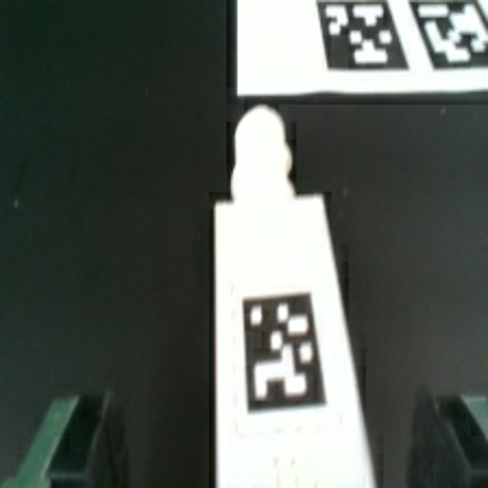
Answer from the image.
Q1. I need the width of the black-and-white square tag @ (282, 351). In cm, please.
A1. 1.9 cm.

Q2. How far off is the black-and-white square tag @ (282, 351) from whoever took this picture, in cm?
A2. 9.0 cm.

